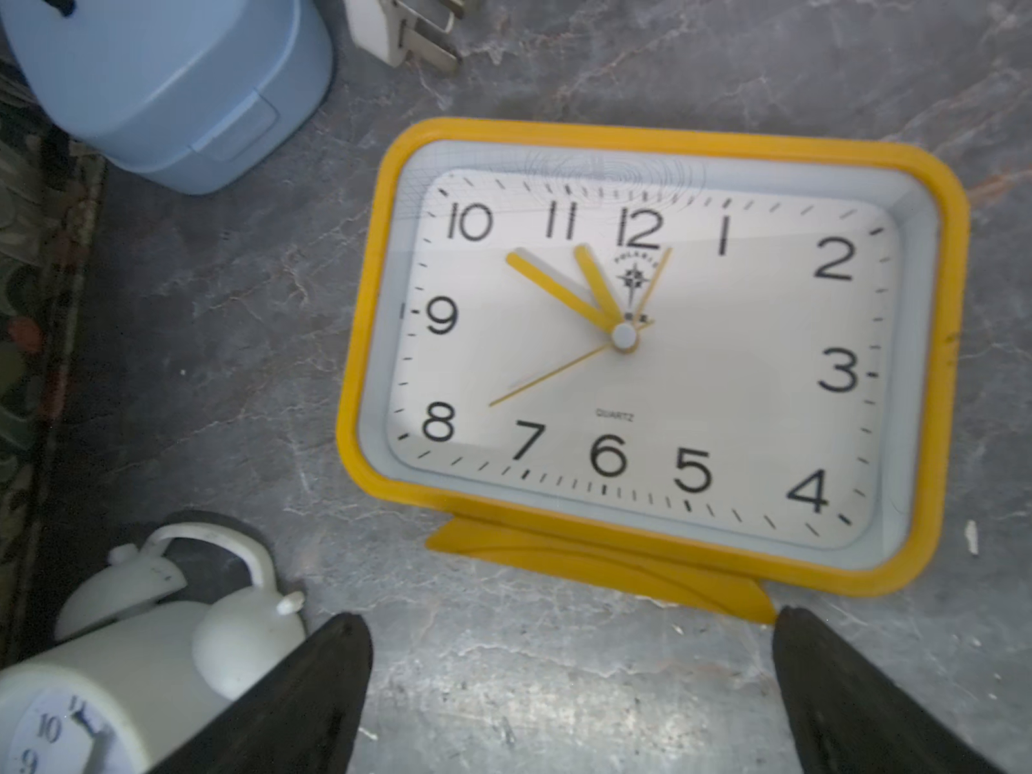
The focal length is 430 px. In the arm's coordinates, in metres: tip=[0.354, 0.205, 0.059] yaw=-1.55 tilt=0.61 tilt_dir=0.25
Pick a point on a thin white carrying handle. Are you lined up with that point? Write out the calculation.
Thin white carrying handle: pixel (194, 530)
Going straight down, the gripper lands at: (596, 571)
Offset right in the picture: about -0.145 m
Offset up in the picture: about 0.008 m
Picture right, in the arm's axes = (cos(yaw), sin(yaw)) = (cos(-1.55), sin(-1.55)) = (0.021, -1.000)
Picture up, in the arm's axes = (-sin(yaw), cos(yaw)) = (1.000, 0.021)
Move = offset right * picture right + offset up * picture up = -0.145 * (0.021, -1.000) + 0.008 * (1.000, 0.021) = (0.005, 0.145) m
Goal = tip + move = (0.354, 0.205) + (0.005, 0.145) = (0.359, 0.350) m
Distance to move = sqrt(0.005^2 + 0.145^2) = 0.145 m
Lined up (within 0.02 m)? 0.145 >= 0.02, so no
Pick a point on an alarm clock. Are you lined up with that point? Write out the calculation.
Alarm clock: pixel (654, 350)
Going straight down, the gripper lands at: (596, 571)
Offset right in the picture: about 0.020 m
Offset up in the picture: about 0.067 m
Picture right, in the arm's axes = (cos(yaw), sin(yaw)) = (cos(-1.55), sin(-1.55)) = (0.021, -1.000)
Picture up, in the arm's axes = (-sin(yaw), cos(yaw)) = (1.000, 0.021)
Move = offset right * picture right + offset up * picture up = 0.020 * (0.021, -1.000) + 0.067 * (1.000, 0.021) = (0.067, -0.019) m
Goal = tip + move = (0.354, 0.205) + (0.067, -0.019) = (0.421, 0.186) m
Distance to move = sqrt(0.067^2 + (-0.019)^2) = 0.070 m
Lined up (within 0.02 m)? 0.070 >= 0.02, so no
